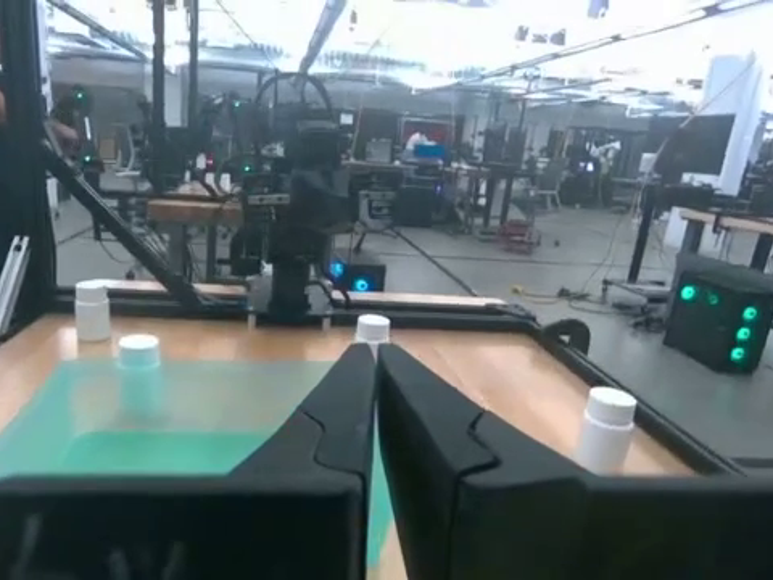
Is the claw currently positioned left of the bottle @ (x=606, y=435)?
Yes.
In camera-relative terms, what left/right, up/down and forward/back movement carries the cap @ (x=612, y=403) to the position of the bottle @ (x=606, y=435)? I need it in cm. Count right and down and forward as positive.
(-0.6, +2.7, -0.1)
